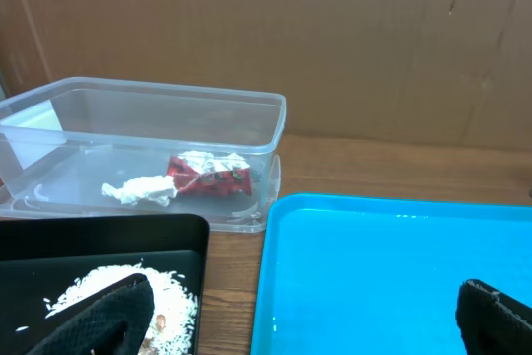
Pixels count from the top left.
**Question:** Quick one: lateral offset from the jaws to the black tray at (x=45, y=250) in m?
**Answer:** 0.254 metres to the left

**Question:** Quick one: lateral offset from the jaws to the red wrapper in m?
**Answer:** 0.086 metres to the left

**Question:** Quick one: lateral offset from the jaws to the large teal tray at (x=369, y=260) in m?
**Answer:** 0.068 metres to the right

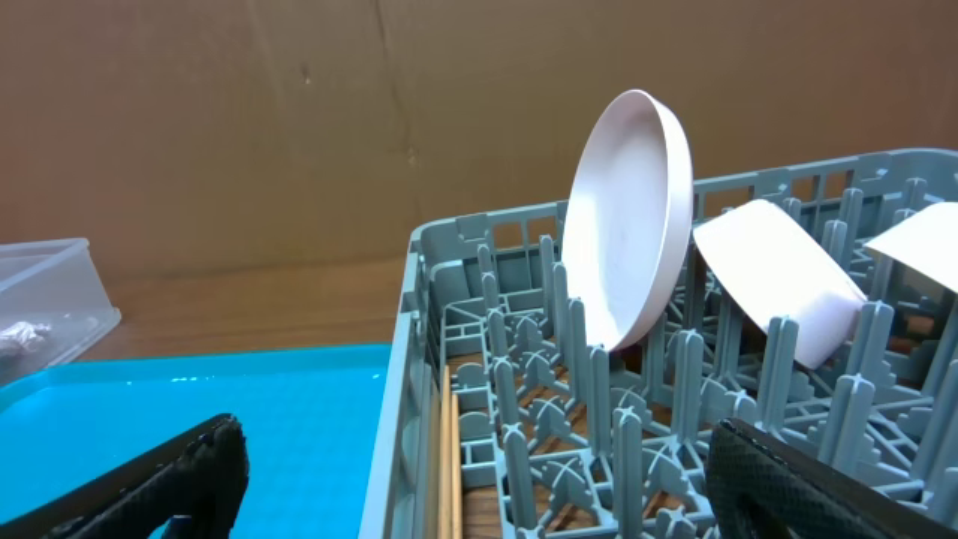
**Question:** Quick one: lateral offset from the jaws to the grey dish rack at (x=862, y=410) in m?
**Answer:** 0.173 metres to the right

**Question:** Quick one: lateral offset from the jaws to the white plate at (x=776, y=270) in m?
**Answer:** 0.178 metres to the right

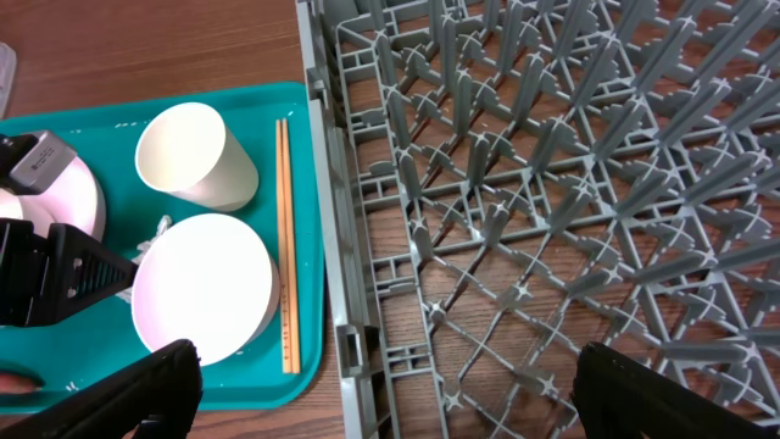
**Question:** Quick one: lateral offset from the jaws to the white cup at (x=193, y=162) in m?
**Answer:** 0.156 metres to the left

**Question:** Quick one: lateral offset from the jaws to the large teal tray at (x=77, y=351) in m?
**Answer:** 0.286 metres to the left

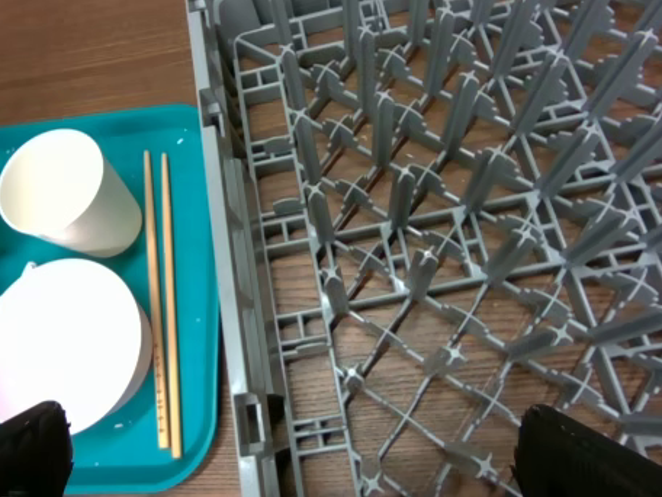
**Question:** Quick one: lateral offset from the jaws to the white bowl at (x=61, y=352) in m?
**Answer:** 0.170 metres to the left

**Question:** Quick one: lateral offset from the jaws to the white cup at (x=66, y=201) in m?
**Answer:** 0.154 metres to the left

